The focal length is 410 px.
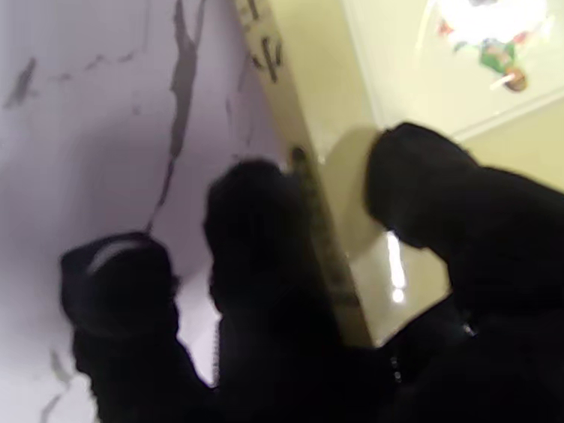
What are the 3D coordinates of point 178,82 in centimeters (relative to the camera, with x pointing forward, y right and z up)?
(12.8, -3.1, 3.9)

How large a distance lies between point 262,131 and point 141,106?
5.0 centimetres

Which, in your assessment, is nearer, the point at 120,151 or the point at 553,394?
the point at 553,394

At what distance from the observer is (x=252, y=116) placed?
153 mm

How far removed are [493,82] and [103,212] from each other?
0.133 metres

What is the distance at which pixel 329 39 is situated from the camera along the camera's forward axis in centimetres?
11.5

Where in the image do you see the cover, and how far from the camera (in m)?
[479, 61], 0.136 m

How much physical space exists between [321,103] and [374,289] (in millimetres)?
52

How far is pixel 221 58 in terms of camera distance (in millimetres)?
140

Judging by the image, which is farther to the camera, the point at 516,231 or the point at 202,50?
the point at 202,50

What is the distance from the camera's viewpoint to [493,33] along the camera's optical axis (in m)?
0.140

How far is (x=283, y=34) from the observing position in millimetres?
110

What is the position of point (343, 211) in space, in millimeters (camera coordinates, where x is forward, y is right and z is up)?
(107, 17, 0)

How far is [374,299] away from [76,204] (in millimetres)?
81

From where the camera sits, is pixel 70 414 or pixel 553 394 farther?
pixel 70 414

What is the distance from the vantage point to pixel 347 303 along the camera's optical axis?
0.107 m

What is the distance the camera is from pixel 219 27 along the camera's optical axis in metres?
0.139

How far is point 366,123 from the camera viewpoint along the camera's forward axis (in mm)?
115
